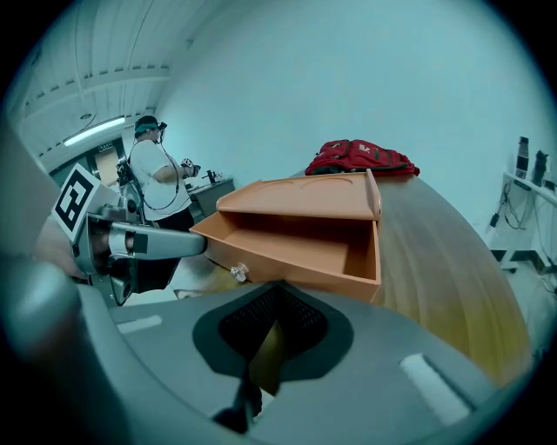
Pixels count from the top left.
Input: How much farther from the viewer is pixel (223, 173) than pixel (246, 105)? No need to be exact. Reply in plain English.
Output: Depth-wise, pixel (223, 173) exceeds pixel (246, 105) by 53cm.
Input: Looking at this photo, is pixel (243, 125) or pixel (251, 181) farther from where the picture was taken? Reply in plain English.
Output: Between pixel (243, 125) and pixel (251, 181), the greater distance from the camera belongs to pixel (251, 181).
Input: Pixel (319, 253) closer than pixel (229, 149)?
Output: yes
